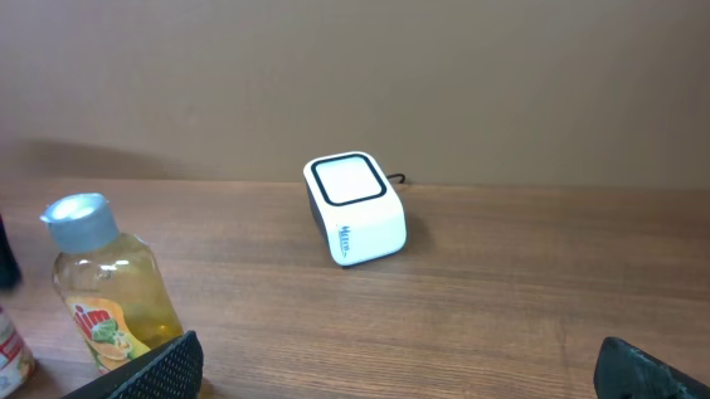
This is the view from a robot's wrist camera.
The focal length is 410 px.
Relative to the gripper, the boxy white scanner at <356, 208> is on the left.
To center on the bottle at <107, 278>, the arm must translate left.
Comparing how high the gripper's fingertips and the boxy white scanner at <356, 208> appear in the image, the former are lower.
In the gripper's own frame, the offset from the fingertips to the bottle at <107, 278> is 17.5 cm left, 6.9 cm down and 13.0 cm forward.
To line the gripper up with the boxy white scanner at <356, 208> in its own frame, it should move 4.7 cm left and 11.3 cm down.
